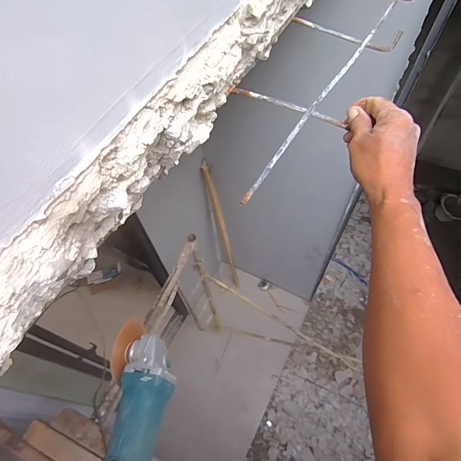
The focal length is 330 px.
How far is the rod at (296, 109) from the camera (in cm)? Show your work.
Edge pixels: (234, 89), (346, 125)
Real span ≈ 16.9 cm
Span in pixels = √((346 − 234)² + (125 − 89)²) = 118 px
Distance = focal length × real span / span in pixels = 330 × 16.9 / 118 = 47.3 cm
